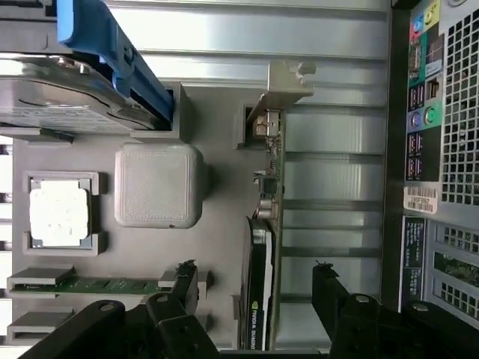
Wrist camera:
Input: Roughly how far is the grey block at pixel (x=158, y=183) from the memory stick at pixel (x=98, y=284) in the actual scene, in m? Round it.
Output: roughly 0.17 m
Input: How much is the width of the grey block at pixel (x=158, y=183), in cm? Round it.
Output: Around 3 cm, I'd say.
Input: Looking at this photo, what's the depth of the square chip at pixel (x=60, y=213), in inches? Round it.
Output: It's about 9 in away.
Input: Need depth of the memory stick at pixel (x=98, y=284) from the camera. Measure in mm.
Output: I'd estimate 224 mm.
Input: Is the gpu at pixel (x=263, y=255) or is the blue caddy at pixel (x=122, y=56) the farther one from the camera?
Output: the gpu
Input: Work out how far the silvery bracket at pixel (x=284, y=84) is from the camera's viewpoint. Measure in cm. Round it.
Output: Roughly 12 cm.
